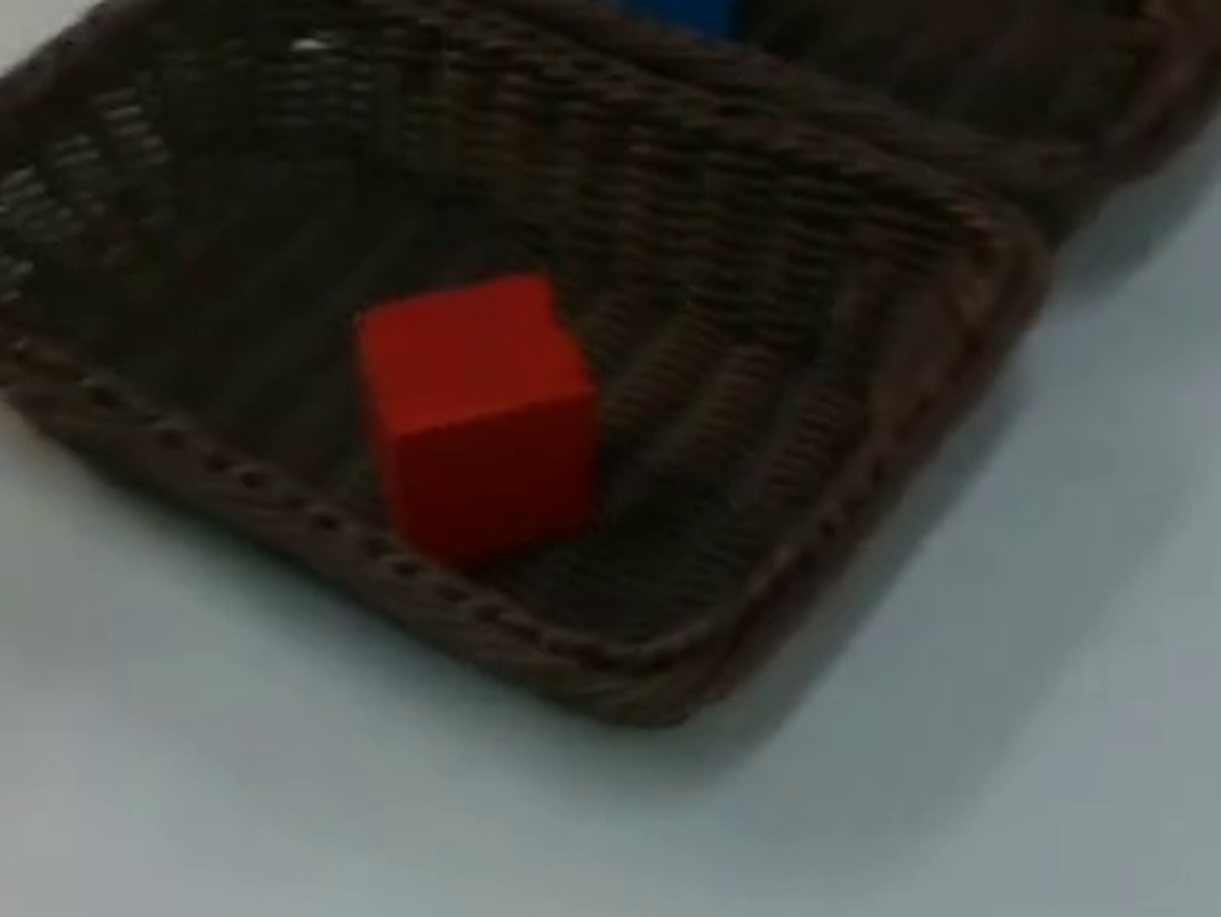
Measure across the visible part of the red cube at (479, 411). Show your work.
Physical size ~ 6.8 cm
Opposite edges: (449, 290), (514, 548)
Size in the image = sqrt((514 - 449)**2 + (548 - 290)**2) = 266 px
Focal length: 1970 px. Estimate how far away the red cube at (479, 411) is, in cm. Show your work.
Depth = focal length * physical size / size in the image = 1970 * 6.8 / 266 = 50.4 cm
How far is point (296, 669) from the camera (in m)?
0.507
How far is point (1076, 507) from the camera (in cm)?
53.1
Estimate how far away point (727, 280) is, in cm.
56.0
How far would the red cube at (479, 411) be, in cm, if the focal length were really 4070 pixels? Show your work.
Depth = focal length * physical size / size in the image = 4070 * 6.8 / 266 = 104.0 cm
